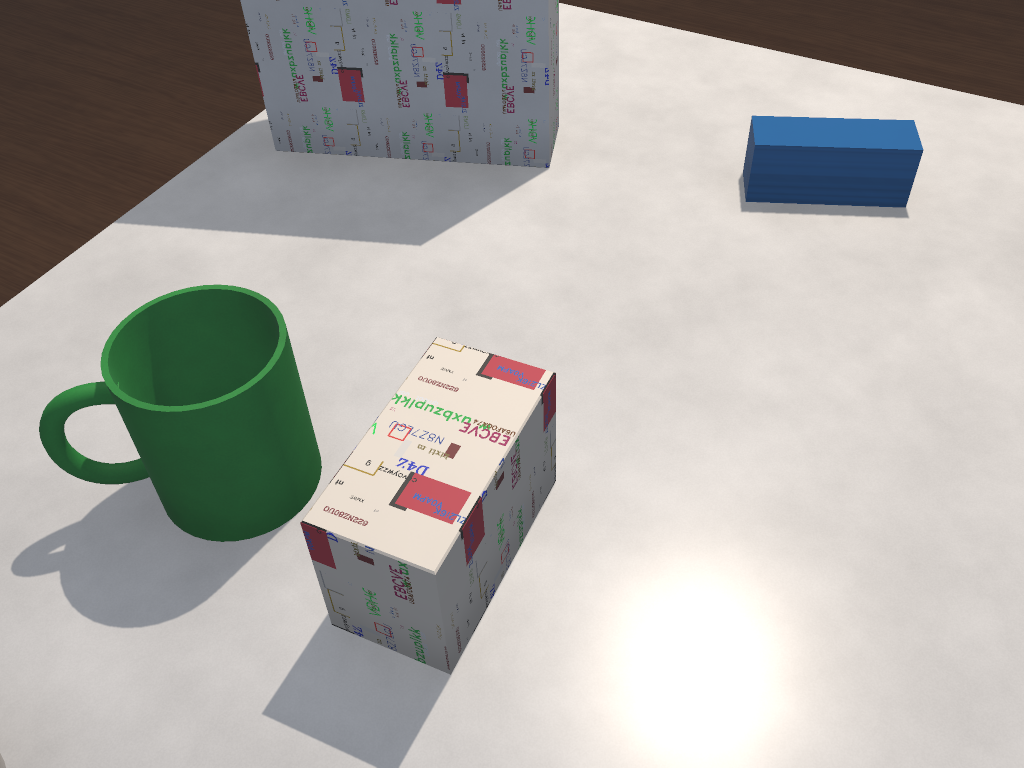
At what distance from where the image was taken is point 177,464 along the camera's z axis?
1.384ft

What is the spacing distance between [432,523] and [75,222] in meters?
1.647

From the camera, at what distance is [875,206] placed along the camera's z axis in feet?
2.041

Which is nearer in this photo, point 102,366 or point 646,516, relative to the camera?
point 102,366

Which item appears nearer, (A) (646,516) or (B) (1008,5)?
(A) (646,516)

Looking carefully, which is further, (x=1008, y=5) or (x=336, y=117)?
(x=1008, y=5)

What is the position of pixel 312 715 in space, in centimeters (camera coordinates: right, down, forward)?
(-8.0, 13.3, 40.1)

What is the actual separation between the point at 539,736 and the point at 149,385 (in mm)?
235

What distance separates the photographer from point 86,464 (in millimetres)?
451

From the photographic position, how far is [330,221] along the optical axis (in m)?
0.629

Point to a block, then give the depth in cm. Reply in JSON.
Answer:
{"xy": [831, 161], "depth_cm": 60.2}

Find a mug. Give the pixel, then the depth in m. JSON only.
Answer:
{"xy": [214, 445], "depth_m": 0.414}

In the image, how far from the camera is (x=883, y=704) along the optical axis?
397 mm

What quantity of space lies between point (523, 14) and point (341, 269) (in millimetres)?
185

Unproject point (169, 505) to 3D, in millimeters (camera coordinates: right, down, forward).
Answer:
(-156, 55, 454)

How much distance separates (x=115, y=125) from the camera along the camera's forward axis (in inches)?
79.48

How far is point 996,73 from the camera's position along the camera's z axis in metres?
2.052

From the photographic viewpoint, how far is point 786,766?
1.249 feet

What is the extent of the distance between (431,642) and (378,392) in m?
0.165
